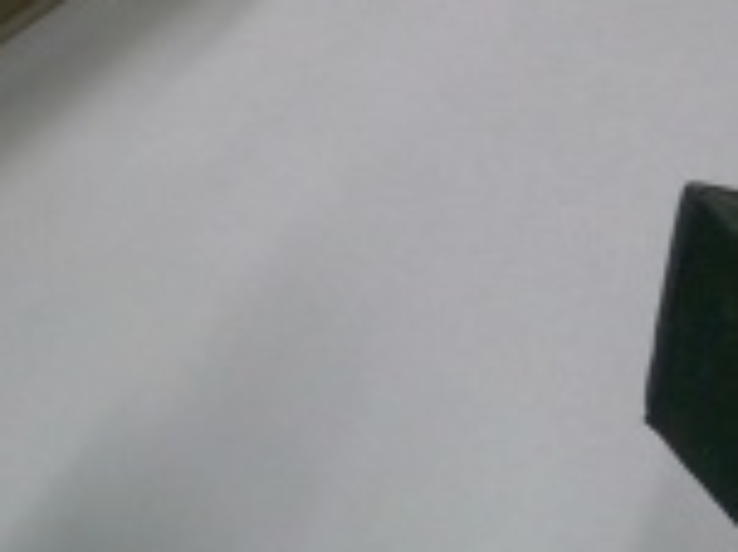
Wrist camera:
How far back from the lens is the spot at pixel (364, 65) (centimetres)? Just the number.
21.2
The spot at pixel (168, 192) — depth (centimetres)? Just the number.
18.5
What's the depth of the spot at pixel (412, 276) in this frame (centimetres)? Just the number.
18.5
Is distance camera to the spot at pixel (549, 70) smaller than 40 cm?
yes
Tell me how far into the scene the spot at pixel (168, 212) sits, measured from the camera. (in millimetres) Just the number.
183
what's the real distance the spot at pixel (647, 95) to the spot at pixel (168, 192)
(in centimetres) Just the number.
9.6
